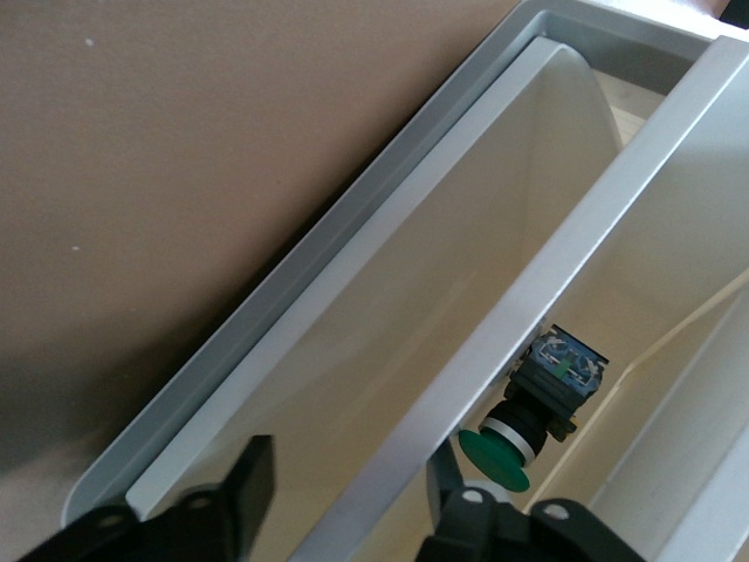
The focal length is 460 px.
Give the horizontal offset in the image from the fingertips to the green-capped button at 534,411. About 8.5 centimeters right.
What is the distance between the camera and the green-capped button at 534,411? Roughly 21.8 centimeters from the viewpoint.
